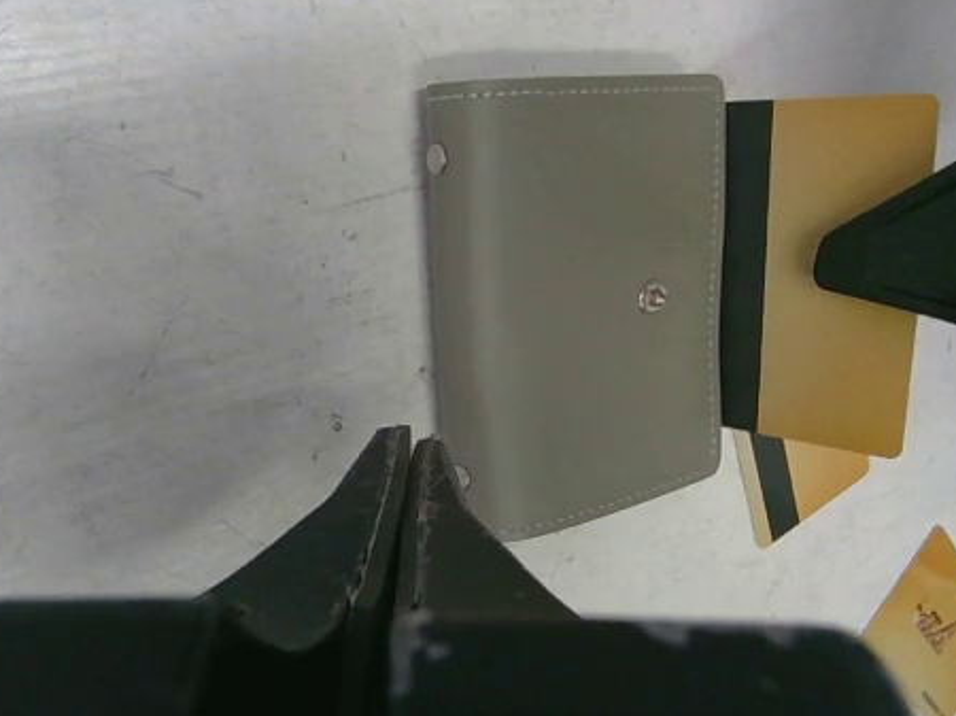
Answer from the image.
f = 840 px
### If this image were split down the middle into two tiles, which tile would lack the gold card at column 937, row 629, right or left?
Left

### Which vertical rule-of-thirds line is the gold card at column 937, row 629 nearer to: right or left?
Right

